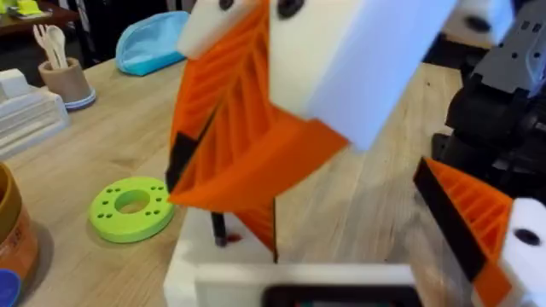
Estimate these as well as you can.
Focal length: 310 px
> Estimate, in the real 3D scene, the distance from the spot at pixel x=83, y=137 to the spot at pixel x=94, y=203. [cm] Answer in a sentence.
Measured point to point, the spot at pixel x=83, y=137 and the spot at pixel x=94, y=203 are 17.4 cm apart.
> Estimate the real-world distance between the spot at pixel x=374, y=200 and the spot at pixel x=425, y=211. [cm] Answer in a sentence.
A string stretched from the spot at pixel x=374, y=200 to the spot at pixel x=425, y=211 would measure 6.4 cm.
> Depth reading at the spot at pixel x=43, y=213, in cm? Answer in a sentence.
The depth at the spot at pixel x=43, y=213 is 35.2 cm.
